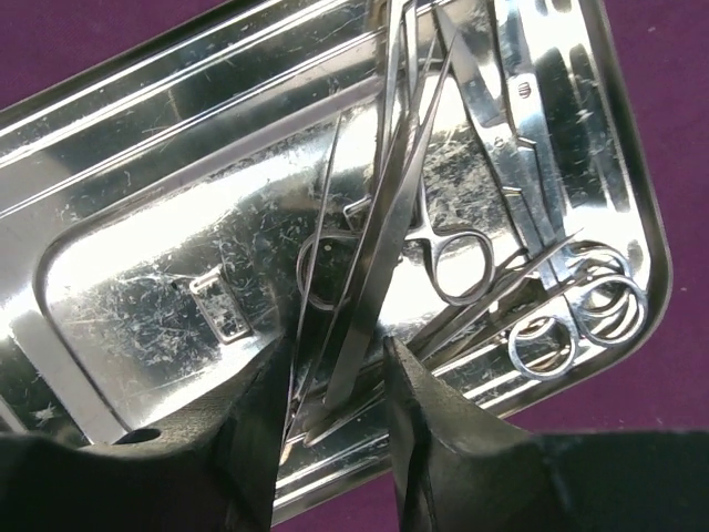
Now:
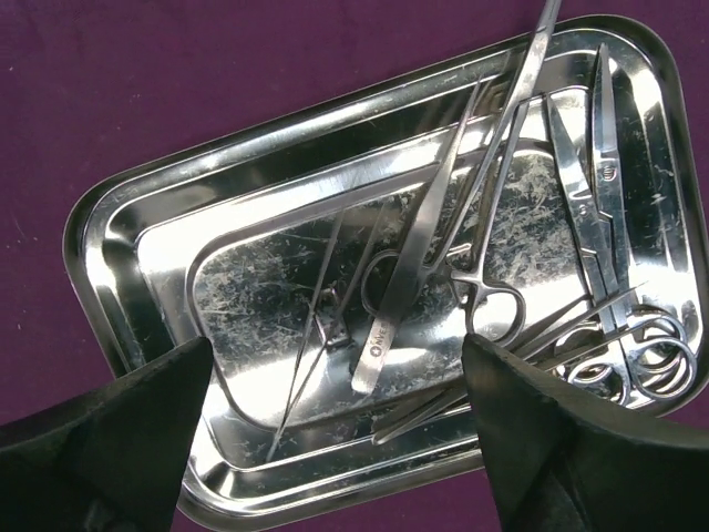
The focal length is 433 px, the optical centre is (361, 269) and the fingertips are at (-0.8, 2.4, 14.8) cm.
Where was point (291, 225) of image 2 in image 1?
[153, 203]
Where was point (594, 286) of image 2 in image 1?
[524, 229]
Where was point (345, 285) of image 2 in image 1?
[232, 267]
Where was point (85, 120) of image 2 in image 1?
out of view
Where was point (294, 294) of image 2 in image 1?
[173, 286]
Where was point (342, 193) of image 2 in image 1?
[209, 155]
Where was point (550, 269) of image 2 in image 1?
[472, 215]
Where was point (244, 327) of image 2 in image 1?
[119, 335]
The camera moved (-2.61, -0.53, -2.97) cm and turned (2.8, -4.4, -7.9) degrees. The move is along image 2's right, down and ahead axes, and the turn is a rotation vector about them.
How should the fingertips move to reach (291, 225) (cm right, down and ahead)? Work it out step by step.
Same point in image 1: (153, 203)
Lens distortion: small
Corrected for the turn = (153, 203) rotated by (-2.8, 4.4, 7.9) degrees = (203, 202)
Disparity in x = 203 - 291 = -88 px
Pixels from centre = 203 - 361 = -158 px
Depth = (focal length * move right - pixels from centre * move ahead) / disparity = (433 * (-2.61) - (-158) * (-2.97)) / (-88) = (-1130.13 - 469.26) / (-88) = -1599.39 / (-88) = 18.2 cm
Right of the camera = (x - centre x) * depth / focal length = (291 - 361) * 18.2 / 433 = -2.9 cm
Down from the camera = (y - centre y) * depth / focal length = (225 - 269) * 18.2 / 433 = -1.8 cm
From the fingertips = (right, down, depth) - fingertips = (-2.9, -1.8, 18.2) - (-0.8, 2.4, 14.8) = (-2.1, -4.2, 3.4) cm
Would the fingertips close on that exact spot? no
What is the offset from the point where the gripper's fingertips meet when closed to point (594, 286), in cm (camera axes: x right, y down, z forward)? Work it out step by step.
Same point in image 1: (524, 229)
Lens distortion: small
Corrected for the turn = (524, 229) rotated by (-2.8, 4.4, 7.9) degrees = (565, 275)
Disparity in x = 565 - 594 = -29 px
Pixels from centre = 565 - 361 = 204 px
Depth = (focal length * move right - pixels from centre * move ahead) / disparity = (433 * (-2.61) - 204 * (-2.97)) / (-29) = (-1130.13 - (-605.88)) / (-29) = -524.25 / (-29) = 18.1 cm
Right of the camera = (x - centre x) * depth / focal length = (594 - 361) * 18.1 / 433 = 9.7 cm
Down from the camera = (y - centre y) * depth / focal length = (286 - 269) * 18.1 / 433 = 0.7 cm
From the fingertips = (right, down, depth) - fingertips = (9.7, 0.7, 18.1) - (-0.8, 2.4, 14.8) = (10.5, -1.7, 3.3) cm
Would the fingertips close on that exact spot? no
